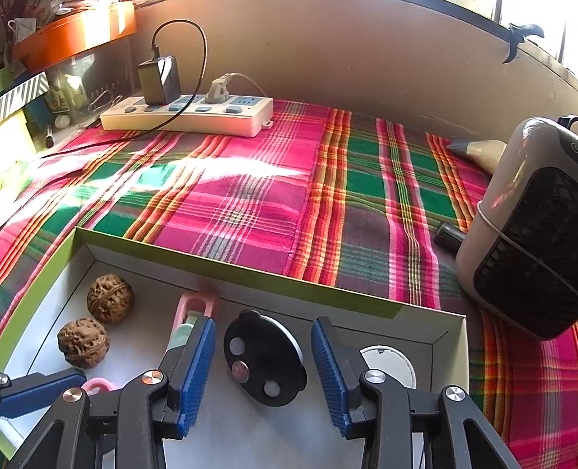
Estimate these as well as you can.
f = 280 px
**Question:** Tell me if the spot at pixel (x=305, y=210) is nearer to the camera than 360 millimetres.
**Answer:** yep

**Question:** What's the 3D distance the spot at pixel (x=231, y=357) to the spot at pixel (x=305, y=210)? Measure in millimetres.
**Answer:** roughly 128 millimetres

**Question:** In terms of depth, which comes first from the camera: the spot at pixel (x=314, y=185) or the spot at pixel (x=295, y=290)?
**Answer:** The spot at pixel (x=295, y=290) is nearer the lens.

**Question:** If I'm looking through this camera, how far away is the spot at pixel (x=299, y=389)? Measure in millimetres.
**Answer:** Close to 103 millimetres.

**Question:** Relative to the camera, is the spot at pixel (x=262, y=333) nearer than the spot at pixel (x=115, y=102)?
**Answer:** yep

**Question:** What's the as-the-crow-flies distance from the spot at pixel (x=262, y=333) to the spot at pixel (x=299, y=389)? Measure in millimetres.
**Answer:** Best guess: 29 millimetres.

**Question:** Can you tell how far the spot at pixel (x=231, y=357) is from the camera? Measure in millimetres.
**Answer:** Around 121 millimetres.

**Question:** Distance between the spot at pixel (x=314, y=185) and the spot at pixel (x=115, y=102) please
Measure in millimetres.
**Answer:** Close to 467 millimetres.

